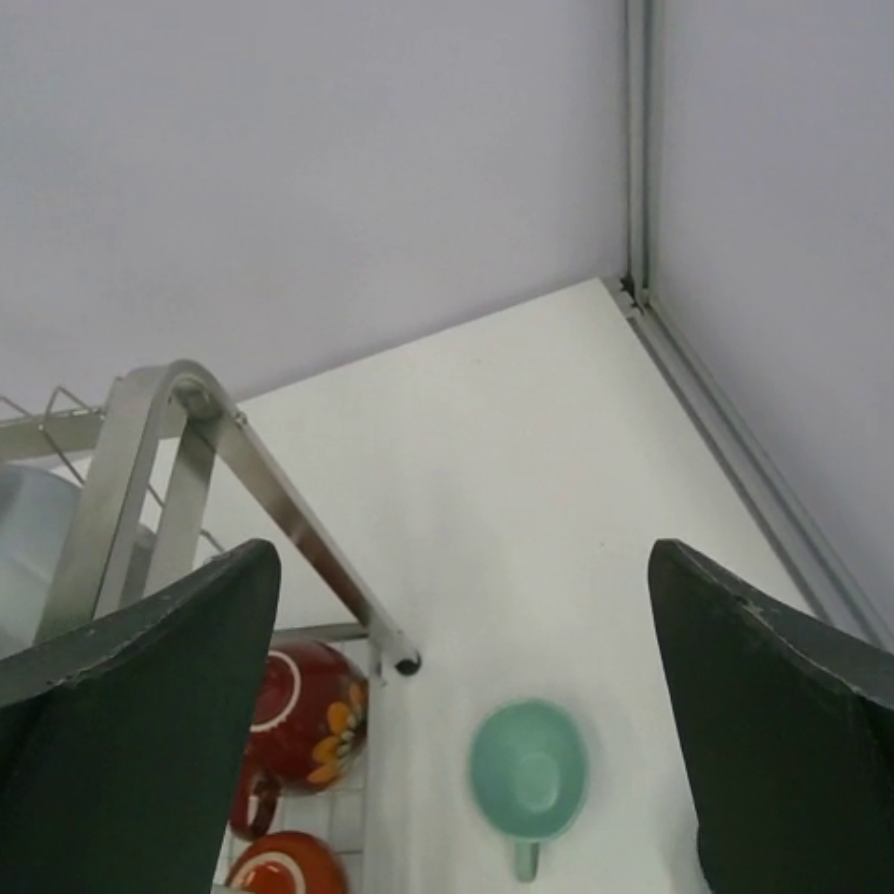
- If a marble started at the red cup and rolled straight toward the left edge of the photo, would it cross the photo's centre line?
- No
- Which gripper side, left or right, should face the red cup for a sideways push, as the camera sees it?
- Left
